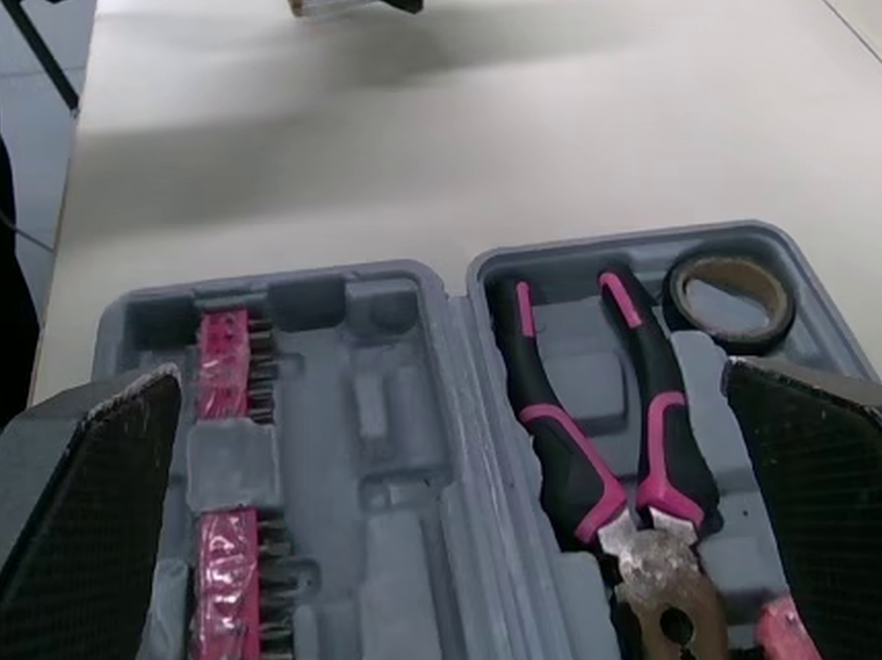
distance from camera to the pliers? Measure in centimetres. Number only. 20.9
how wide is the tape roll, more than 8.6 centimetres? No
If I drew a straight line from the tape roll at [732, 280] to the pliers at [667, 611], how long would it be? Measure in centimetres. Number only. 13.0
